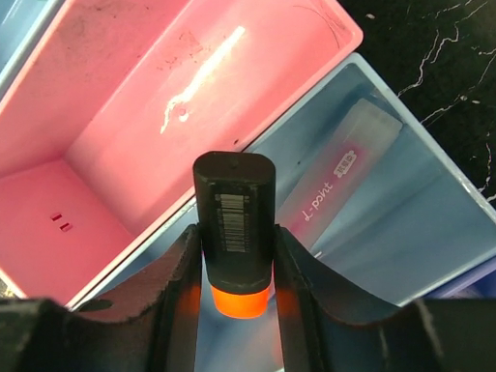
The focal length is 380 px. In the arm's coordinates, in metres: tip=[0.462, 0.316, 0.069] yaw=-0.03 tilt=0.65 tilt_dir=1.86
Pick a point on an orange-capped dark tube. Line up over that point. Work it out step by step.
Orange-capped dark tube: at (233, 182)
Where the gripper would land: (238, 235)
Gap right in the picture ≈ 0.005 m
Gap up in the picture ≈ 0.028 m
Picture right, in the arm's axes = (cos(yaw), sin(yaw)) = (cos(-0.03), sin(-0.03)) = (1.000, -0.030)
Picture up, in the arm's axes = (-sin(yaw), cos(yaw)) = (0.030, 1.000)
Move = gap right * picture right + gap up * picture up = 0.005 * (1.000, -0.030) + 0.028 * (0.030, 1.000) = (0.006, 0.028) m
New position = tip + move = (0.462, 0.316) + (0.006, 0.028) = (0.468, 0.344) m
Length of the move = sqrt(0.006^2 + 0.028^2) = 0.029 m
Lined up already (within 0.02 m)? 0.029 >= 0.02, so no
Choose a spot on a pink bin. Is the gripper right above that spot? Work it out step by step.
Pink bin: at (175, 53)
Where the gripper would land: (238, 235)
Gap right in the picture ≈ -0.043 m
Gap up in the picture ≈ 0.072 m
Picture right, in the arm's axes = (cos(yaw), sin(yaw)) = (cos(-0.03), sin(-0.03)) = (1.000, -0.030)
Picture up, in the arm's axes = (-sin(yaw), cos(yaw)) = (0.030, 1.000)
Move = gap right * picture right + gap up * picture up = -0.043 * (1.000, -0.030) + 0.072 * (0.030, 1.000) = (-0.041, 0.073) m
New position = tip + move = (0.462, 0.316) + (-0.041, 0.073) = (0.421, 0.389) m
Length of the move = sqrt((-0.041)^2 + 0.073^2) = 0.084 m
Lined up (within 0.02 m)? 0.084 >= 0.02, so no
